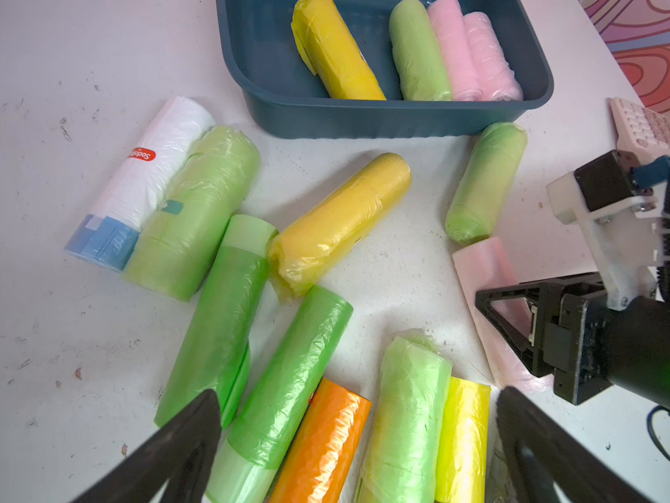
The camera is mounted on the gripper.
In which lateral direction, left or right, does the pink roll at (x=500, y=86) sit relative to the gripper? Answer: Right.
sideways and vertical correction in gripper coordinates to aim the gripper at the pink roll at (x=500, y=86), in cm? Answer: Right by 17.5 cm / up by 9.7 cm.
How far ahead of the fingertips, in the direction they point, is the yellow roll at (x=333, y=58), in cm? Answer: 28.2 cm.
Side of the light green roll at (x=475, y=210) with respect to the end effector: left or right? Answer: Right.
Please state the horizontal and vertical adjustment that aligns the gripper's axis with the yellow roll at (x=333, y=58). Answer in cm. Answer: Left by 2.3 cm / up by 12.0 cm.
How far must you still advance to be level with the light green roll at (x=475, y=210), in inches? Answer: 8.0 in.
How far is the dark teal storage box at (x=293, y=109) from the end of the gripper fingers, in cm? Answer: 22.2 cm.
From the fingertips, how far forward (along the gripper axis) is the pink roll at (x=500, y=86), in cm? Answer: 32.2 cm.
